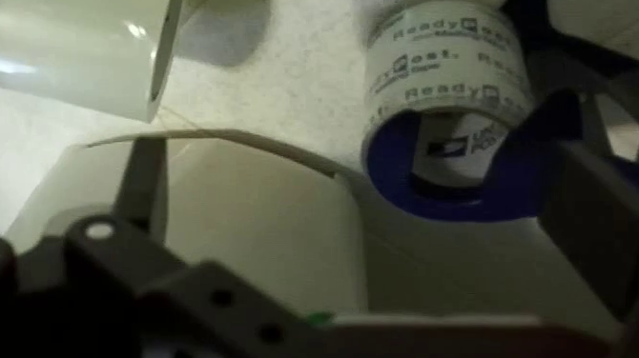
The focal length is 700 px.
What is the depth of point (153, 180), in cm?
13.5
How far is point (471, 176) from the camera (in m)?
0.219
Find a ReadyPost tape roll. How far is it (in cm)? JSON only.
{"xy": [446, 80], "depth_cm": 19.8}
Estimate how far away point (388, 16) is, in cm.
23.7
